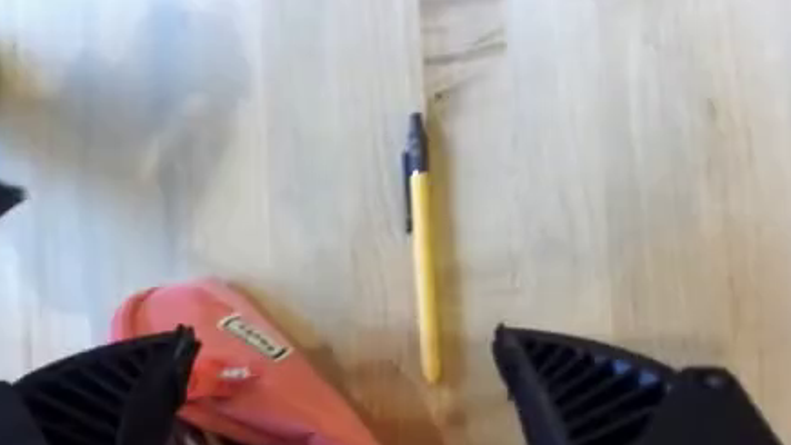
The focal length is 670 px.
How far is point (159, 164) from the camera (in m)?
0.40
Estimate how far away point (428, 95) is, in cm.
36.9
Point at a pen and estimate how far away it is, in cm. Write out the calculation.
Pixel: (415, 160)
Endpoints: (413, 115), (429, 382)
Apparent size = √((429 - 413)² + (382 - 115)²) = 267 px
Actual size ≈ 14.5 cm
Distance = focal length × actual size / apparent size = 670 × 14.5 / 267 = 36.4 cm
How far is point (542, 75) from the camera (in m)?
0.36
